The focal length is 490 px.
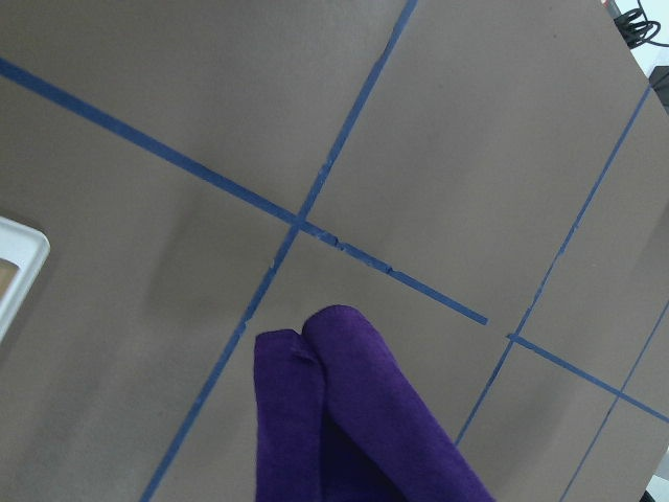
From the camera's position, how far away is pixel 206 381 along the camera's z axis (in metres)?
0.444

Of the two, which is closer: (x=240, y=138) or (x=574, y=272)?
(x=240, y=138)

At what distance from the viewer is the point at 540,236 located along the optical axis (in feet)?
2.123

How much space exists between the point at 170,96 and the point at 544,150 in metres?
0.450

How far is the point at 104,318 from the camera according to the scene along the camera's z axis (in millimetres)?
380

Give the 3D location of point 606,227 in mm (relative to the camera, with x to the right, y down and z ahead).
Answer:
(405, -39, 725)

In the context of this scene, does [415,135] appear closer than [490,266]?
Yes

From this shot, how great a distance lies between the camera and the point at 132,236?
0.373 meters

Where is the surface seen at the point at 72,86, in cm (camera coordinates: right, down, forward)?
(-17.6, -11.2, 32.5)

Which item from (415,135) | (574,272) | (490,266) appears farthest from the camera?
(574,272)

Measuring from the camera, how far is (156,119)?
1.176 feet

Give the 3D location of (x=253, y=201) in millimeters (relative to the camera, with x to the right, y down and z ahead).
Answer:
(-70, -45, 418)

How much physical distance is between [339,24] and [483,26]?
173 mm

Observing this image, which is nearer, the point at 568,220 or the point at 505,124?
the point at 505,124

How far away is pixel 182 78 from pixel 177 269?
14.9 centimetres

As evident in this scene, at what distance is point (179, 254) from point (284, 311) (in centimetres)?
11.9

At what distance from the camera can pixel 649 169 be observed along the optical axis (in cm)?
74.5

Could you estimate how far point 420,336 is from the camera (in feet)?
1.903

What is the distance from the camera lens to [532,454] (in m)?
0.810

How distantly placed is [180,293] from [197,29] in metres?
0.206

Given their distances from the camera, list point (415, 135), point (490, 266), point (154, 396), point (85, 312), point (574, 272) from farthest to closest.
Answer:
point (574, 272) > point (490, 266) > point (415, 135) > point (154, 396) > point (85, 312)

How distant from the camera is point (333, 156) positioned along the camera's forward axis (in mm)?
447
